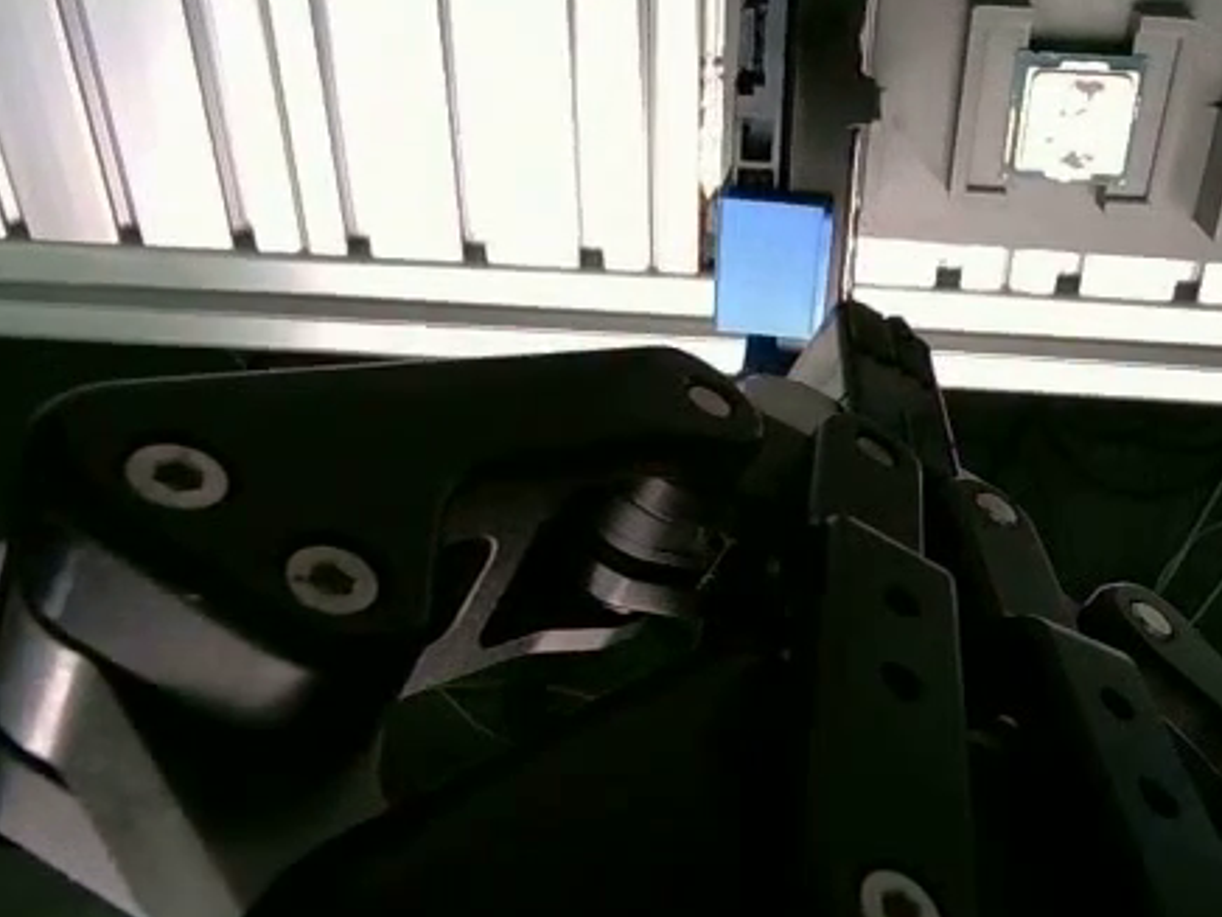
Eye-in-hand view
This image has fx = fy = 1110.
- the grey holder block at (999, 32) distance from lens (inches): 12
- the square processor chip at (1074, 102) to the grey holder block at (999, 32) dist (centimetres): 3
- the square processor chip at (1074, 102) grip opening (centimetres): 3
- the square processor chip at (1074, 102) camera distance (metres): 0.32
